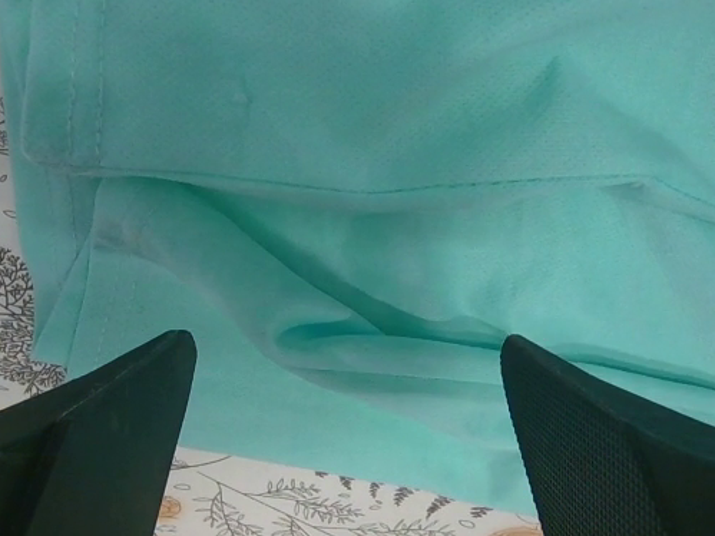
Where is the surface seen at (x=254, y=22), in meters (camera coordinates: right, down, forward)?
(-0.025, -0.059, 0.134)

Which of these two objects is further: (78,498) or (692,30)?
(692,30)

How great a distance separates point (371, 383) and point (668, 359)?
0.361ft

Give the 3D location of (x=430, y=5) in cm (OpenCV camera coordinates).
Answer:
(1.8, -6.5, 13.9)

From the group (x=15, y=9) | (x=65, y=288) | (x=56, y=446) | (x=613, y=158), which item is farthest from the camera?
(x=65, y=288)

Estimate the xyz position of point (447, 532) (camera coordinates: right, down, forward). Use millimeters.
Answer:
(43, 127, 267)

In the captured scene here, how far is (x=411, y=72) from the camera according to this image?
14.7 centimetres

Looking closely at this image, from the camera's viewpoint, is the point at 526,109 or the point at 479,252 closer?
the point at 526,109

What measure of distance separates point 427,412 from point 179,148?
12.2cm

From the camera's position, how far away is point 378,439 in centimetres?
21.4

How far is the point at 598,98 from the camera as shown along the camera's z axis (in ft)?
0.484

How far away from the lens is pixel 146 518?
116 millimetres

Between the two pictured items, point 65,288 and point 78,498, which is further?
point 65,288

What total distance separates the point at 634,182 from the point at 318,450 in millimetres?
143

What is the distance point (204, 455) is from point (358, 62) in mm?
170

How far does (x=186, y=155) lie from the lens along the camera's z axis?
0.137 metres

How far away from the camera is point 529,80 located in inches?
5.75

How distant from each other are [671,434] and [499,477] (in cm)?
15.1

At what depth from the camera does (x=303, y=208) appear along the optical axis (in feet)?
0.553

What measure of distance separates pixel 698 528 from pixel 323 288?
13.1cm

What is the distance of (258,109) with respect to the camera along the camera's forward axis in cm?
13.9

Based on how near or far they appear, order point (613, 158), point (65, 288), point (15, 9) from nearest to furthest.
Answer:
point (15, 9), point (613, 158), point (65, 288)

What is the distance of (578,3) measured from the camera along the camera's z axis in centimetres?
13.7
